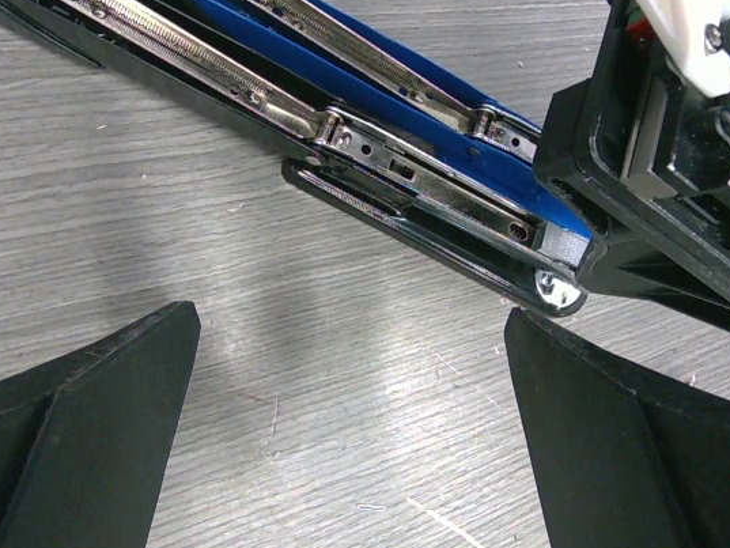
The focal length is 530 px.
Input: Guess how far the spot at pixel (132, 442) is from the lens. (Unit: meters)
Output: Maybe 0.11 meters.
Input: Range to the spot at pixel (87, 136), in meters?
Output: The depth is 0.18 meters.
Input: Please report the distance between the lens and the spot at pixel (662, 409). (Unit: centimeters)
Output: Depth: 8 centimeters.
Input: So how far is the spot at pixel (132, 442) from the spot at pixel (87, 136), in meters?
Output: Just about 0.12 meters.
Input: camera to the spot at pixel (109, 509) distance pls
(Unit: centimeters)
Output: Its depth is about 10 centimeters.
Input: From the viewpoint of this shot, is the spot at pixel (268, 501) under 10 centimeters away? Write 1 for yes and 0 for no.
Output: 0
